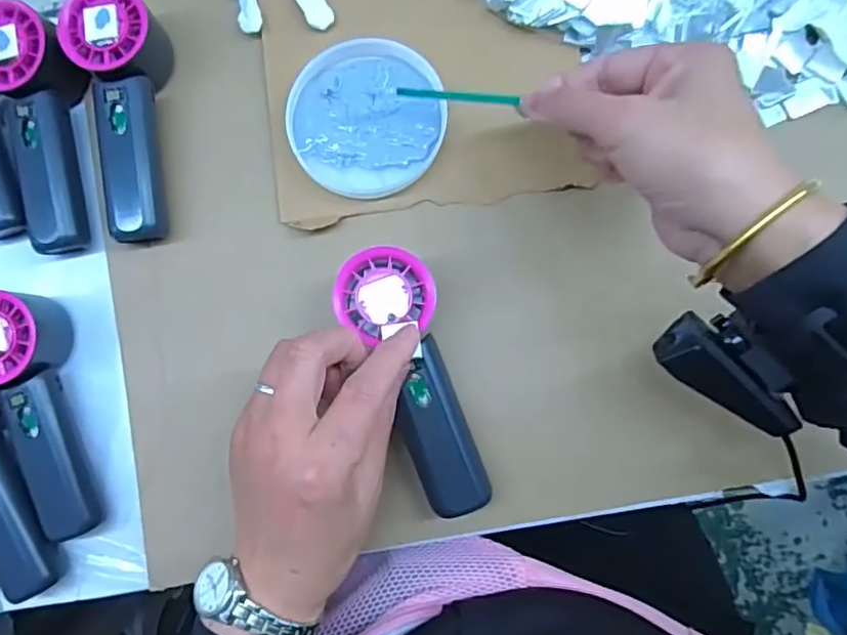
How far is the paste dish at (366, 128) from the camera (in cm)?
38.1
